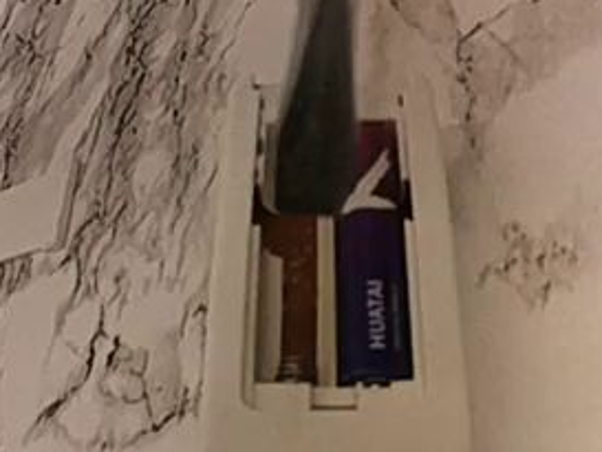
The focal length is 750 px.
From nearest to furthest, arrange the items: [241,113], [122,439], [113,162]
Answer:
1. [241,113]
2. [122,439]
3. [113,162]

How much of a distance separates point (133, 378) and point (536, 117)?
0.311ft

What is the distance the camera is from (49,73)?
0.225 m

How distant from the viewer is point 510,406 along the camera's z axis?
0.109 m

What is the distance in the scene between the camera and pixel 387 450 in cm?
8.9

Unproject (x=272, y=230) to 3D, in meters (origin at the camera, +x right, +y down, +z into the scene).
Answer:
(-0.004, 0.001, 0.112)

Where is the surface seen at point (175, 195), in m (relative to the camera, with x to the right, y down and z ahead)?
(-0.029, -0.007, 0.168)

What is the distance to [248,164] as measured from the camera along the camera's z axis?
117 millimetres

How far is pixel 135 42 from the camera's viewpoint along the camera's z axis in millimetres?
206

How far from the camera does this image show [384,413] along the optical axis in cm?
9.2

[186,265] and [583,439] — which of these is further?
[186,265]

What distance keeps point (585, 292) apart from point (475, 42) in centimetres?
5.9

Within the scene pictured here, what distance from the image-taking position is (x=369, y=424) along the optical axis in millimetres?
92

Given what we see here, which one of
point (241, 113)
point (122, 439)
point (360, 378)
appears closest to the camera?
point (360, 378)

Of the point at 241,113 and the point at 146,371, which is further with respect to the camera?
the point at 146,371

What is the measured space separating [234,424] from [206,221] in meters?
0.072

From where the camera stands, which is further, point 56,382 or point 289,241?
point 56,382

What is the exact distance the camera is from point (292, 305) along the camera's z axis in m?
0.105

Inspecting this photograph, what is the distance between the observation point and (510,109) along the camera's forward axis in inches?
5.26

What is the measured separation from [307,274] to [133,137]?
94 millimetres

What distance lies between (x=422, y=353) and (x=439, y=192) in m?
0.027

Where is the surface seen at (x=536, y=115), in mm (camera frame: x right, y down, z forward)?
(43, -20, 130)
